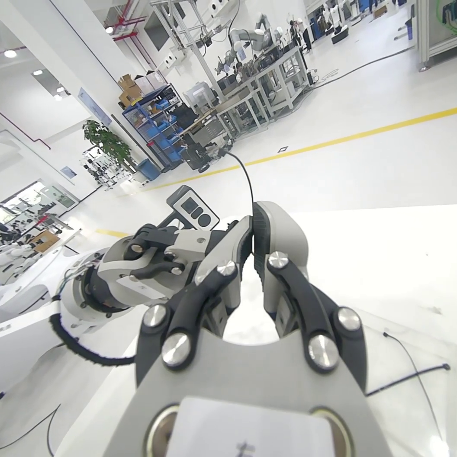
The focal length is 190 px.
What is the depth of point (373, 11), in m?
4.545
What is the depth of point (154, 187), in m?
4.402
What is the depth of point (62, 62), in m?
3.405
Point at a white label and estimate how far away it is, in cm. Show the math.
Location: (209, 427)
Edge pixels: (174, 426), (329, 426)
Size in the image = 329 - 174 = 155 px
Real size ≈ 3.6 cm
Depth = focal length * real size / size in the image = 190 * 3.6 / 155 = 4.4 cm
